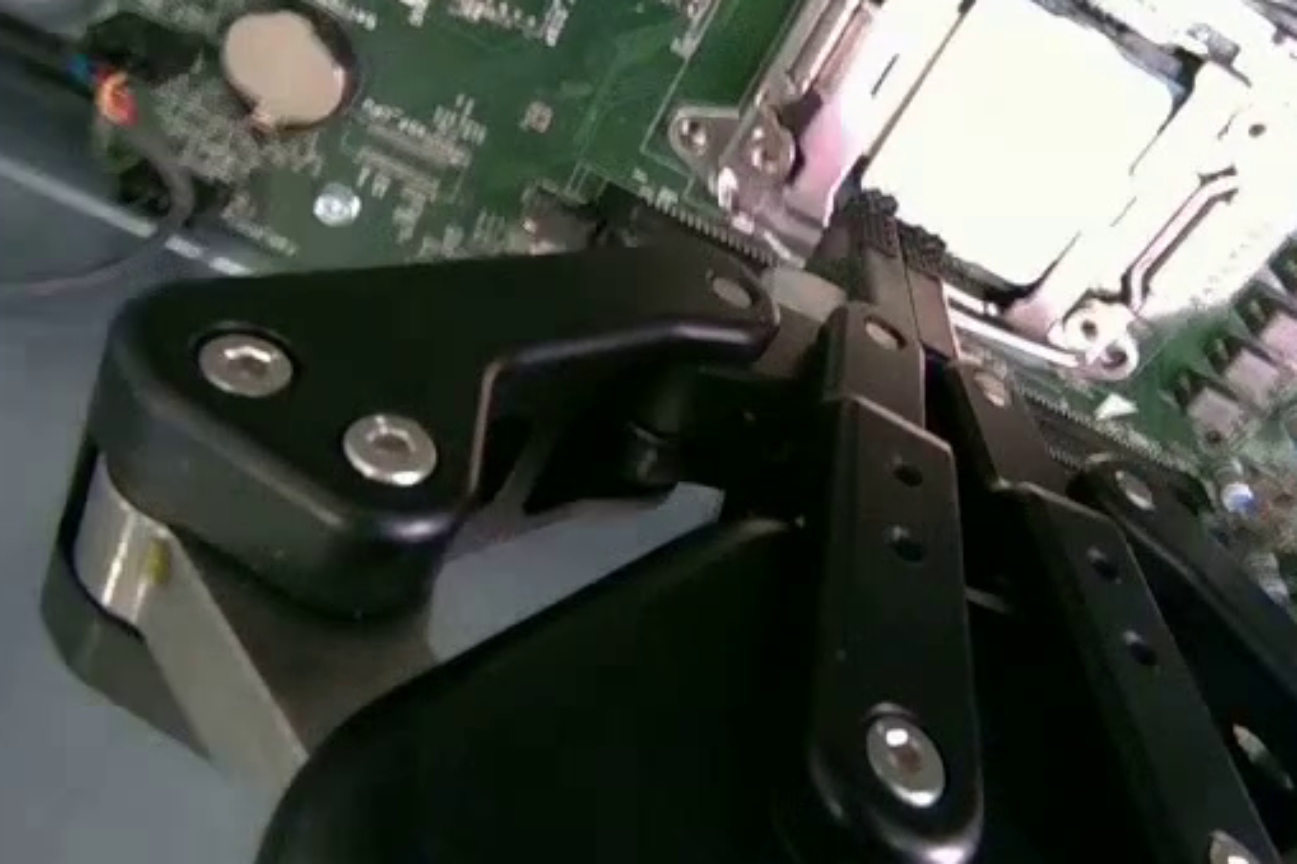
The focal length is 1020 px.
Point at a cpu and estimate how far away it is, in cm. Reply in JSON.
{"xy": [1030, 121], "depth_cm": 16.9}
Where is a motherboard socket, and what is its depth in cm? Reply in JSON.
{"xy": [826, 34], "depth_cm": 16.4}
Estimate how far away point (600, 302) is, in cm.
9.9
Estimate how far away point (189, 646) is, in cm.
7.0
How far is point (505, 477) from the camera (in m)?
0.094
